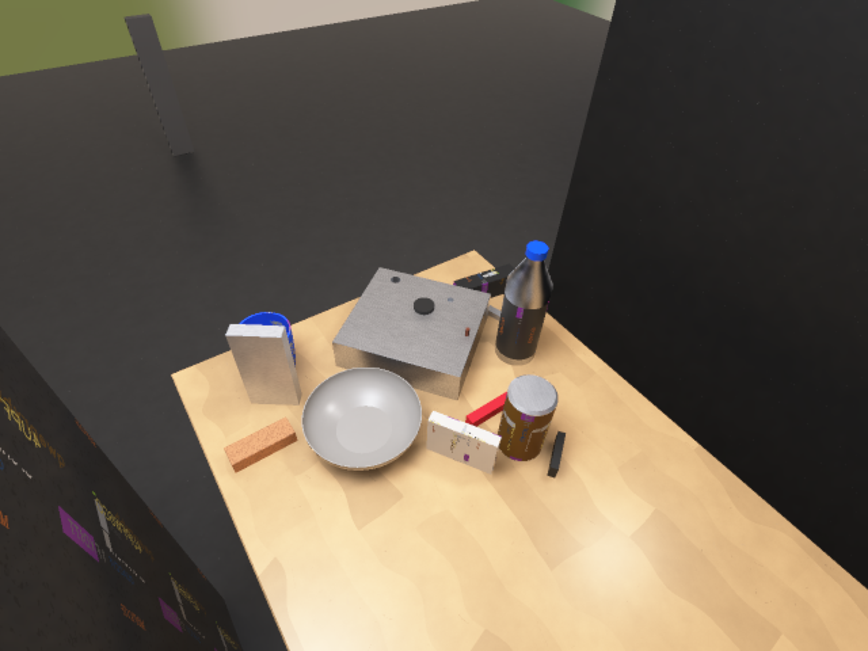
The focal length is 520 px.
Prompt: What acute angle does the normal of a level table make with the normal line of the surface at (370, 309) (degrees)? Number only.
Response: 0

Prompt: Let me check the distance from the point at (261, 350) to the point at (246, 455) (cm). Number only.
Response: 14.4

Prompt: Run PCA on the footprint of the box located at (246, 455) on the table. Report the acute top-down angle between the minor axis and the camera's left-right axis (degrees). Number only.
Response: 53

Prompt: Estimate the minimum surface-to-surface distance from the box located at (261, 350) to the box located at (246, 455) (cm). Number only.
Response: 3.5

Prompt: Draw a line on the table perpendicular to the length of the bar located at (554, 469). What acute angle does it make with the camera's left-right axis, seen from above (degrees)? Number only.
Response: 17

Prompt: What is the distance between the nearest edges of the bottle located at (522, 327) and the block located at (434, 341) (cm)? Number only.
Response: 2.8

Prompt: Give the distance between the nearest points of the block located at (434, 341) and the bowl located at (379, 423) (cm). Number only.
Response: 1.3

